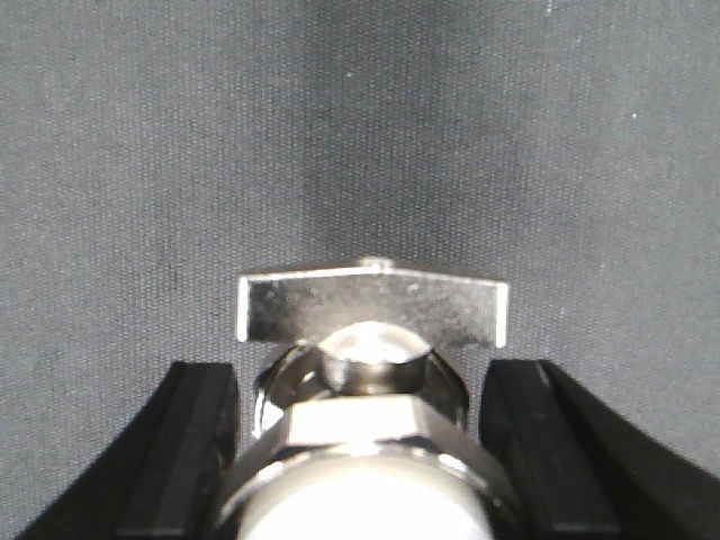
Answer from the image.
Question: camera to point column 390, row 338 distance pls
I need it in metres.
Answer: approximately 0.100m

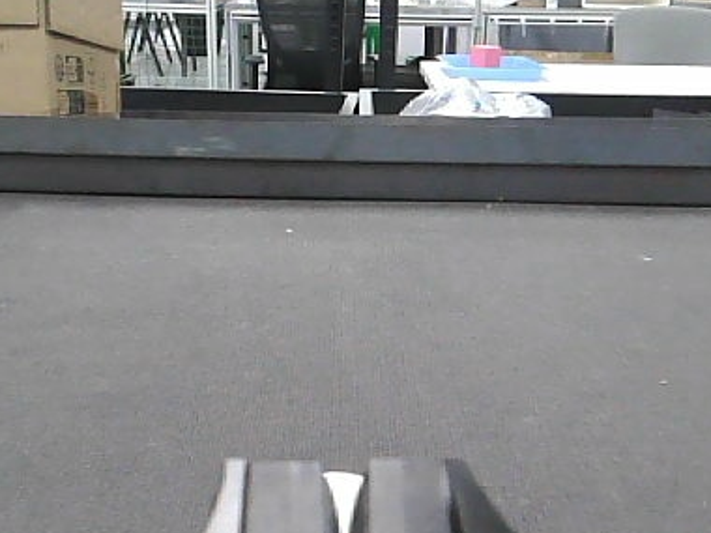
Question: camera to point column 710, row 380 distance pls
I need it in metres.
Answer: approximately 0.552m

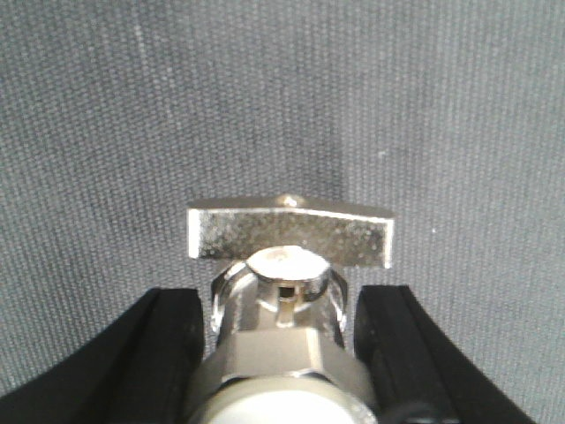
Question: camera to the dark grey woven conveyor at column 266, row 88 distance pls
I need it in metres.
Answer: approximately 0.137m

